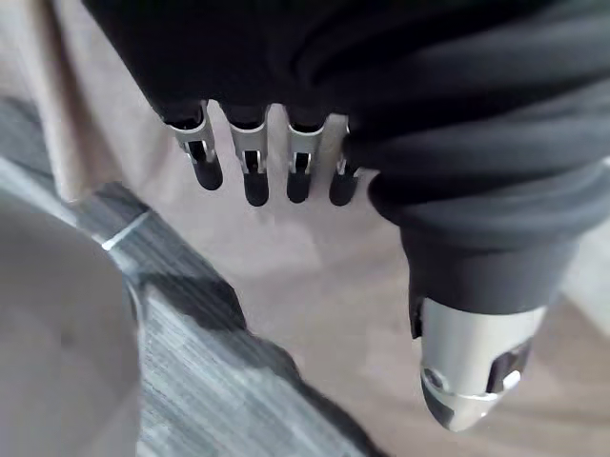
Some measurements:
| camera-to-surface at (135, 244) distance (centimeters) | 53 |
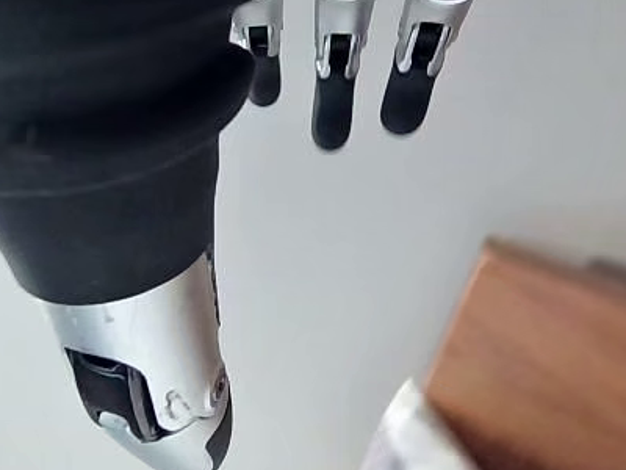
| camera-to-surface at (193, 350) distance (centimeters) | 8 |
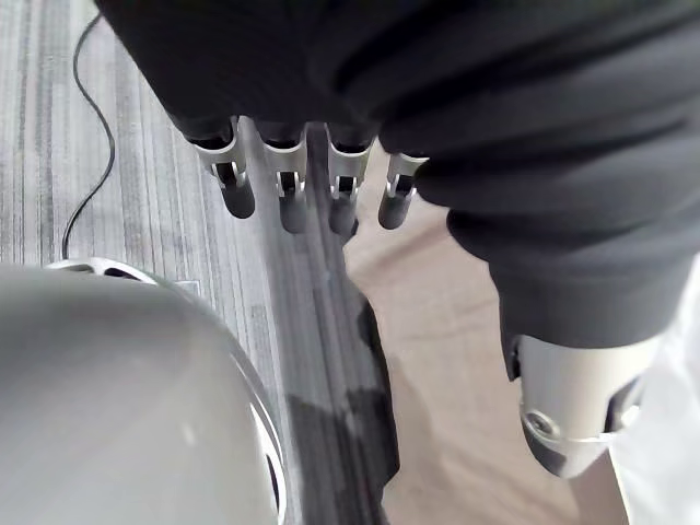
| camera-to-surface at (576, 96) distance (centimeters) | 4 |
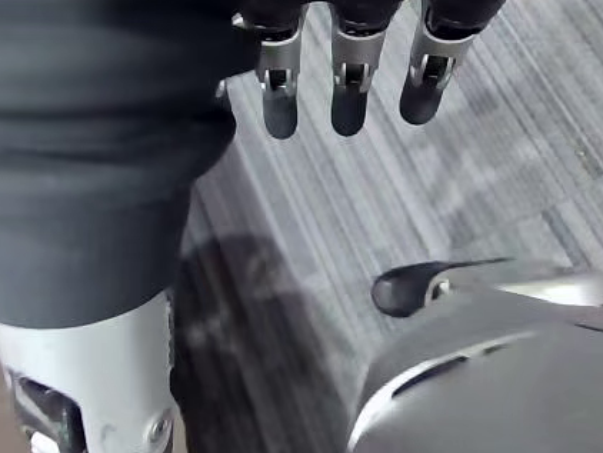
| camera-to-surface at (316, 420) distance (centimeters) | 58 |
